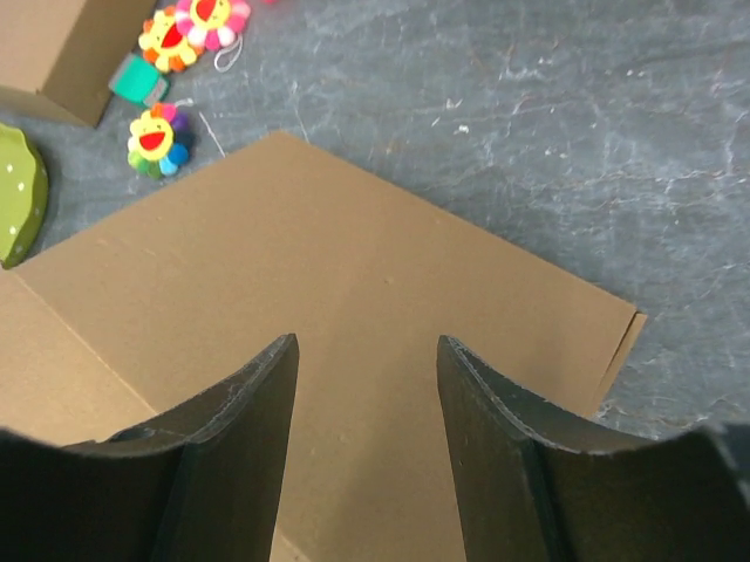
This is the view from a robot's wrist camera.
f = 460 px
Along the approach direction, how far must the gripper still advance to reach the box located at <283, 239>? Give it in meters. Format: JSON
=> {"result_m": 0.102}
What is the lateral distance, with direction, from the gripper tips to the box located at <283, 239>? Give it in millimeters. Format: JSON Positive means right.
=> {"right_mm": -47}
